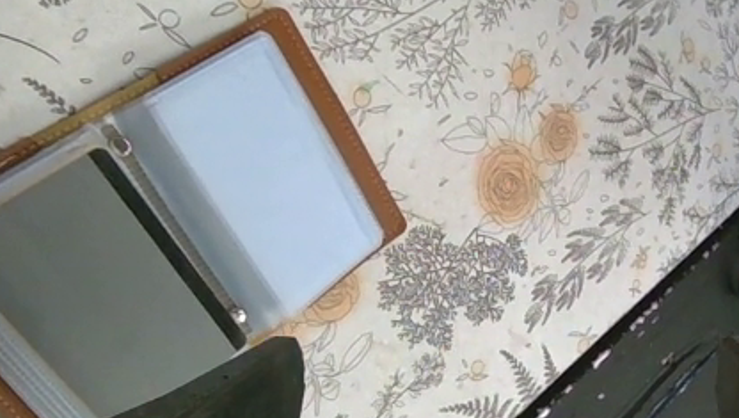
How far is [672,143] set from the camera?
0.433 m

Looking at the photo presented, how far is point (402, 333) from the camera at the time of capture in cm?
34.5

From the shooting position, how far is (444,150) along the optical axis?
35.2 centimetres

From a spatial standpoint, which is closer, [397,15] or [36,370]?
[36,370]

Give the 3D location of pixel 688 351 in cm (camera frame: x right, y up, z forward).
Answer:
(20.0, -8.9, 45.0)

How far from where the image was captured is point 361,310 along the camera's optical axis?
334 millimetres

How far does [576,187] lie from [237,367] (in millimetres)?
301

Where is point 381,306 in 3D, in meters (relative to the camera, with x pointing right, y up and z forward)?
(0.006, -0.043, 0.339)

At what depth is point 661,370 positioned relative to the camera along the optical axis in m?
0.437

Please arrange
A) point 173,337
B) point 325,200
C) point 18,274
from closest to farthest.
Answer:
point 18,274 < point 173,337 < point 325,200

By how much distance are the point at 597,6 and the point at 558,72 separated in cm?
4.6

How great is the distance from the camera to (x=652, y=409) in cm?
43.4

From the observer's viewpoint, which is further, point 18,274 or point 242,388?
point 18,274

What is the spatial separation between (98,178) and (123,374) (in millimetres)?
65

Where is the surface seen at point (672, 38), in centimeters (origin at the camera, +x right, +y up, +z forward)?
(17.7, 10.1, 42.8)

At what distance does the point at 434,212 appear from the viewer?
0.351 metres

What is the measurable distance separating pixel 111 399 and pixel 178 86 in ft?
0.351

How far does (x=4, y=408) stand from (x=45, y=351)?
0.024 meters

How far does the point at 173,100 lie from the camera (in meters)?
0.280

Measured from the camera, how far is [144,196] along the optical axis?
10.85 inches

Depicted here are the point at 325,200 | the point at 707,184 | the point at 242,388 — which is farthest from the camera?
the point at 707,184

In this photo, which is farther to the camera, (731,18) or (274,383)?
(731,18)

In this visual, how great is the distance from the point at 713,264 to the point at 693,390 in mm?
82
